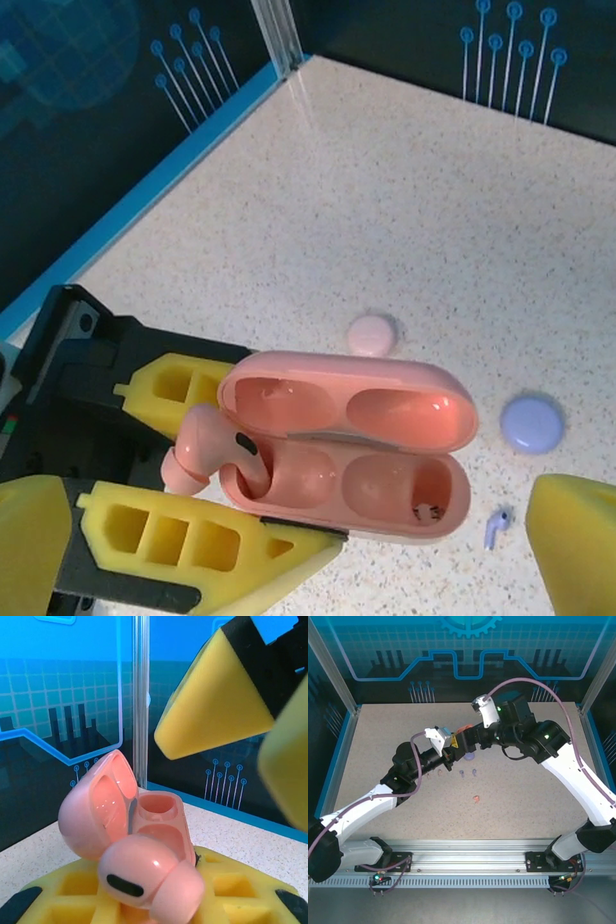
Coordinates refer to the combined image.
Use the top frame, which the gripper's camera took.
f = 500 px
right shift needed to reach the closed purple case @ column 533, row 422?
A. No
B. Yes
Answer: B. Yes
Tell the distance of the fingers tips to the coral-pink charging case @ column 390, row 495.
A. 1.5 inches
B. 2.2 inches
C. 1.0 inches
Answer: A. 1.5 inches
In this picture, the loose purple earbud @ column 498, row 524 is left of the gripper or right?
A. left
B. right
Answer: B. right
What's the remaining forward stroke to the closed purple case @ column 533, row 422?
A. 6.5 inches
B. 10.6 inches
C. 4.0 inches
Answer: B. 10.6 inches
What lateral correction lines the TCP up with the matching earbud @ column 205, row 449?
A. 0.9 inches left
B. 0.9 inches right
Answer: A. 0.9 inches left
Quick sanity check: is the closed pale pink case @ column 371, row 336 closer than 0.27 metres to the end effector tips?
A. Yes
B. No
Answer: B. No
